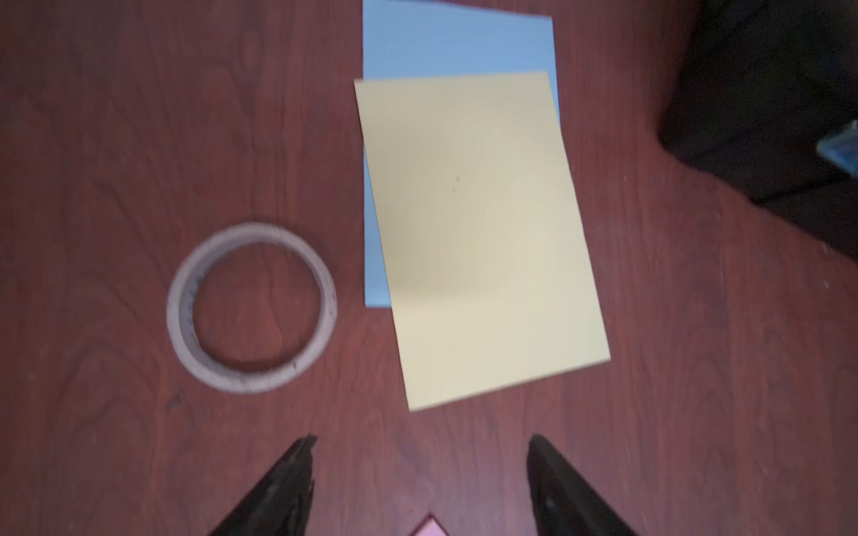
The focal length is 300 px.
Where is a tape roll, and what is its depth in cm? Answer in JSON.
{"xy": [251, 307], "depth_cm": 18.9}
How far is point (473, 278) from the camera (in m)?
0.210
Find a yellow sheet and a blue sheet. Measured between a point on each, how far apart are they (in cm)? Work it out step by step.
Yellow sheet: at (479, 242), depth ≈ 21.4 cm
Blue sheet: at (454, 41), depth ≈ 22.9 cm
Offset in the image plane ≈ 14.6 cm
Depth offset = 22.9 - 21.4 = 1.5 cm
Straight-line distance = √(offset in the image plane² + depth offset²) = √(14.6² + 1.5²) = 14.7 cm
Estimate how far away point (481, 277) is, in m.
0.211
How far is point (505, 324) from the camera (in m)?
0.210
